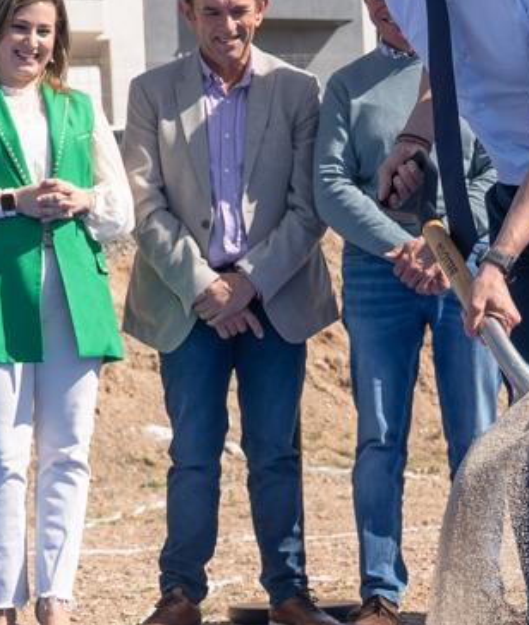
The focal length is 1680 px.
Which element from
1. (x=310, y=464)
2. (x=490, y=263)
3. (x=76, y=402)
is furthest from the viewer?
(x=310, y=464)

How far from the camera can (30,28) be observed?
18.0 feet

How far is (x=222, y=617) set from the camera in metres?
6.24

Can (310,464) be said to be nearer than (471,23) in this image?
No

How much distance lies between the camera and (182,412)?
570 cm

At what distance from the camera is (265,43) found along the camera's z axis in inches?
909

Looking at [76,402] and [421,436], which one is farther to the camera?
[421,436]

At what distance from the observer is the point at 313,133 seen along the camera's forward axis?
5849 millimetres

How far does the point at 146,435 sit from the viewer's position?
13.8 metres

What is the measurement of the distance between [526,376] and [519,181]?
2.06 feet

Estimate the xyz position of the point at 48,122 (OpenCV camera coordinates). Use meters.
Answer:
(-0.70, -0.62, 5.54)

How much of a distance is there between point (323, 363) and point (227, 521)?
14.2 feet

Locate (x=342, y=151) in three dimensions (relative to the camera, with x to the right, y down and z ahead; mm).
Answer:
(262, -538, 5641)

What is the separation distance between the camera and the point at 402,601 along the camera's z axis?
6.79m

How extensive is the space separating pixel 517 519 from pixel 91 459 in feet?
32.3

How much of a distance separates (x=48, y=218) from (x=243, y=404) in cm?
97

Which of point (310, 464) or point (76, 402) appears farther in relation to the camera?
point (310, 464)

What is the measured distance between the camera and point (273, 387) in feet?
18.7

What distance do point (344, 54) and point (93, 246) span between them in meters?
18.2

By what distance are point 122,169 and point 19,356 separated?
0.79 metres

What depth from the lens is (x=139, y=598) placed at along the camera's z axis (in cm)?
724

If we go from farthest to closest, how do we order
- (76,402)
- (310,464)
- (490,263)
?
(310,464), (76,402), (490,263)

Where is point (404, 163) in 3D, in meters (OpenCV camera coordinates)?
(0.36, -0.38, 4.32)
